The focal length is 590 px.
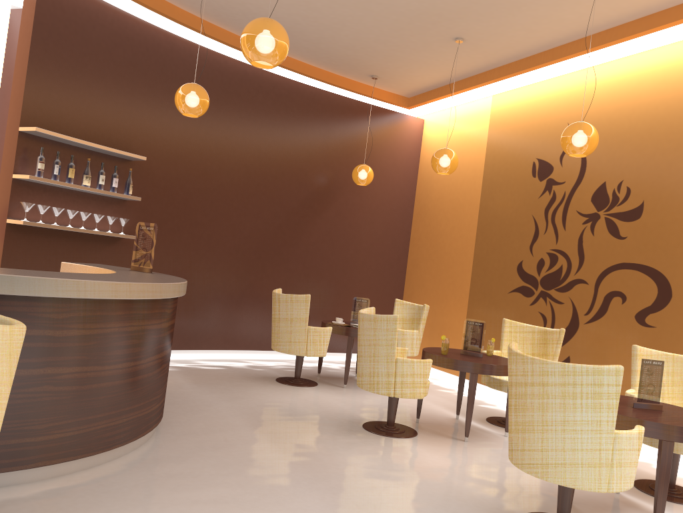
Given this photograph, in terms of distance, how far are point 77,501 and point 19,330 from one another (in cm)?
139

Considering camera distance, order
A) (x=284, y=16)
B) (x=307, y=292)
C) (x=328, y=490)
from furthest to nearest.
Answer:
(x=307, y=292) > (x=284, y=16) > (x=328, y=490)

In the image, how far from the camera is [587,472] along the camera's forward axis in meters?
3.04

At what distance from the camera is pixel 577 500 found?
12.8 feet

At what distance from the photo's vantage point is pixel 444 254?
841cm

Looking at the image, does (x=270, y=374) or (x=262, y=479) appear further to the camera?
(x=270, y=374)

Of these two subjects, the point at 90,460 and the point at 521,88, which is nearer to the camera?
the point at 90,460

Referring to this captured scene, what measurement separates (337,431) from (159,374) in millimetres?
1592

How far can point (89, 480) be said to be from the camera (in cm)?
327

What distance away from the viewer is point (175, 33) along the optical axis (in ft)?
23.2

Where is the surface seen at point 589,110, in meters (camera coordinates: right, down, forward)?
(2.72, -1.59, 6.47)

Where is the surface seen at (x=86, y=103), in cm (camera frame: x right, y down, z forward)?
(-264, -157, 611)

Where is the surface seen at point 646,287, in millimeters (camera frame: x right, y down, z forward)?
(2912, 296, 5645)

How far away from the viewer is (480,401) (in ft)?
22.5

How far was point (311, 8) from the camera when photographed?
20.4 ft

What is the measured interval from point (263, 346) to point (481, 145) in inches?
158

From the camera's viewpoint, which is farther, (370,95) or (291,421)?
(370,95)

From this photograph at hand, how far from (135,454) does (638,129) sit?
5.43 m

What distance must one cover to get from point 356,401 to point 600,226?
3.13m

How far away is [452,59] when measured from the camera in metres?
7.16

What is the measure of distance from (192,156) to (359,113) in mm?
2710

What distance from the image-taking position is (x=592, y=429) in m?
3.02

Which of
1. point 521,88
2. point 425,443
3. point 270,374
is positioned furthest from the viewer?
point 521,88
